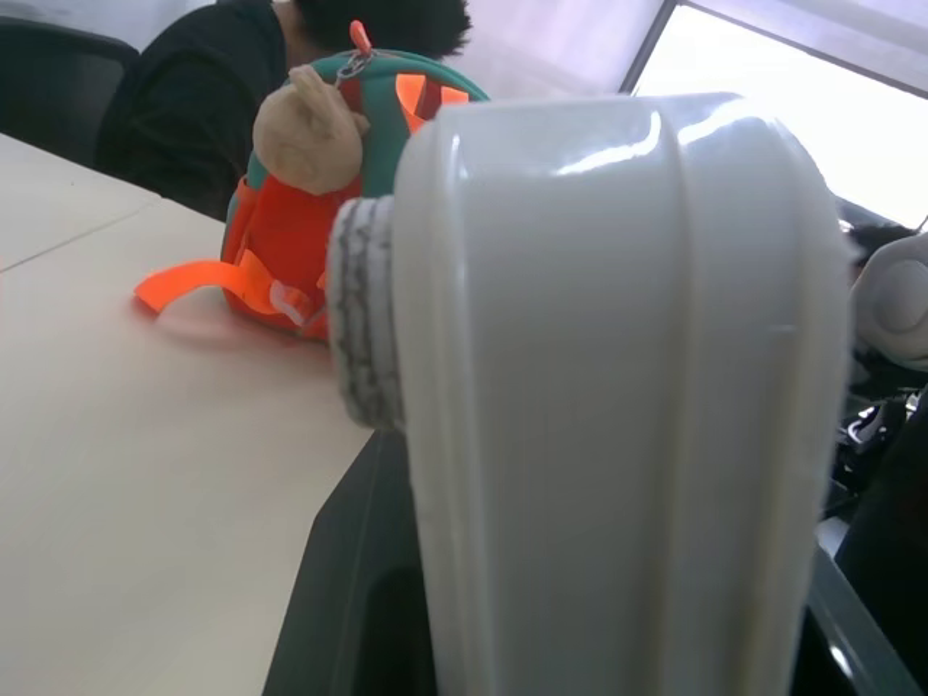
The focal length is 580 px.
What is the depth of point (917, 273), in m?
0.29
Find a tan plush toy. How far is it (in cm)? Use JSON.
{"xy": [308, 131], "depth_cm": 37.5}
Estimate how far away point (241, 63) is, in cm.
80.3
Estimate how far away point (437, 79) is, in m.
0.38
